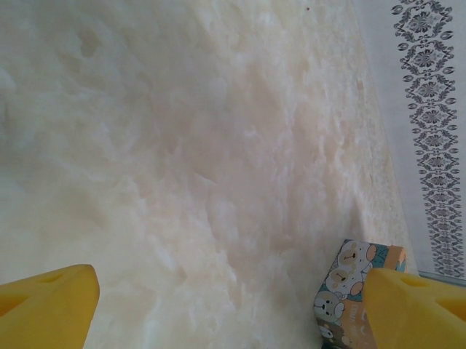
### What's the approach distance from the fingertips to the orange printed cardboard box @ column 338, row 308?
A: 15.5 cm
B: 6.3 cm
C: 9.9 cm
A

### left shift needed to align gripper with the orange printed cardboard box?
A: No
B: Yes
A

### Gripper-frame vertical error to the orange printed cardboard box?
A: 20.3 cm down
B: 20.3 cm up
A

